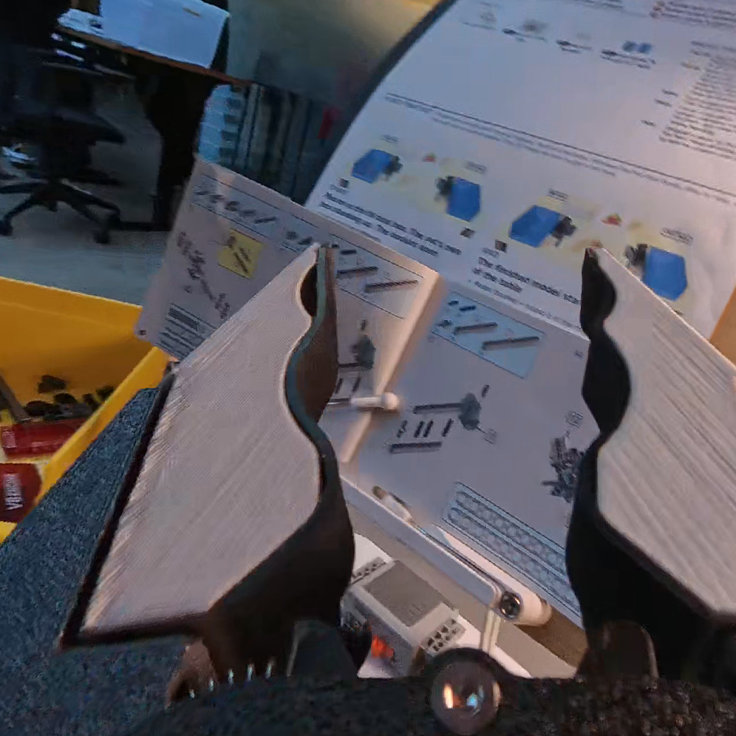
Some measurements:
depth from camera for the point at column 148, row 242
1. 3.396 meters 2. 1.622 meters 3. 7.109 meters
1. 3.396 meters
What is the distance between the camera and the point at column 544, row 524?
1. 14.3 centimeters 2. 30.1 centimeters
2. 30.1 centimeters
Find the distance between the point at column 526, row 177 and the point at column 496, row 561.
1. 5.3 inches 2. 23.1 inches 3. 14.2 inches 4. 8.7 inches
4. 8.7 inches
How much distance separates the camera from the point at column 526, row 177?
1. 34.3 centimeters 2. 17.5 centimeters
1. 34.3 centimeters
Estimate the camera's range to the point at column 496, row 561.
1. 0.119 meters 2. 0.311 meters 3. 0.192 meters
2. 0.311 meters
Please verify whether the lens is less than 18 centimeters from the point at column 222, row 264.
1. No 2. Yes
1. No
